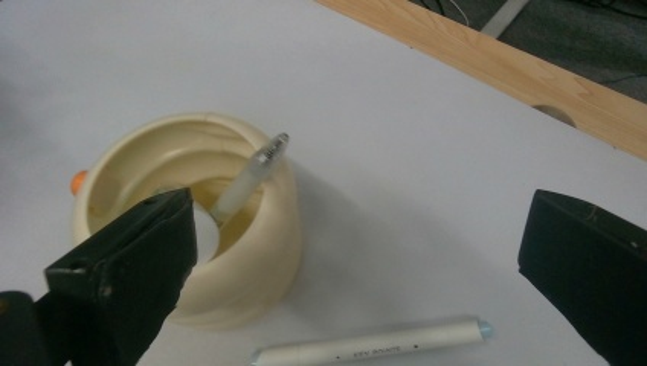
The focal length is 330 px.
| 3D dist the spot at (212,156) to the pen holder @ (235,285) | 8.7 centimetres. |
| 3D dist the spot at (334,52) to the long white pen @ (374,346) | 26.5 centimetres. |
| 3D dist the spot at (507,81) to the spot at (537,296) | 22.4 centimetres. |
| 3D dist the spot at (527,342) to the spot at (537,51) | 138.0 centimetres. |
